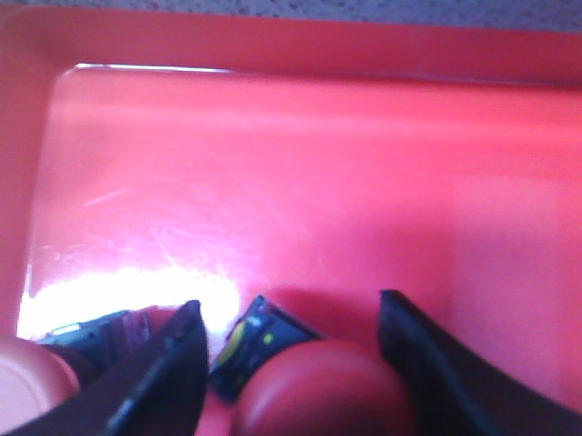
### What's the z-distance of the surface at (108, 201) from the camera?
It's about 179 millimetres away.

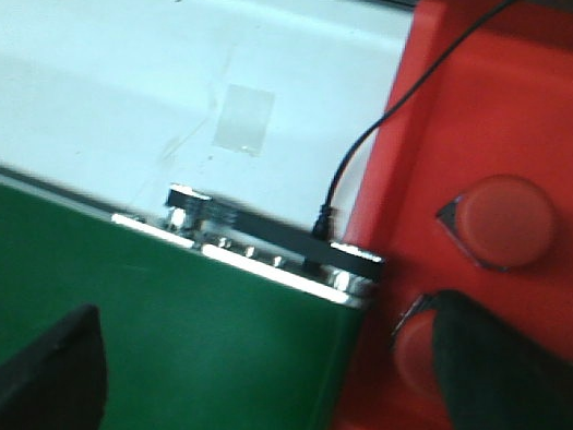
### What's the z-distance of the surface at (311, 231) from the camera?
It's about 300 millimetres away.

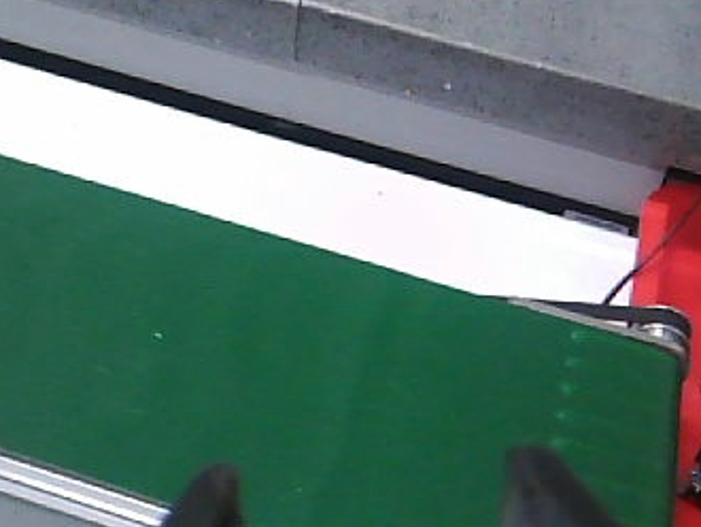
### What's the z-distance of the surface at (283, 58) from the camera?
It's about 595 millimetres away.

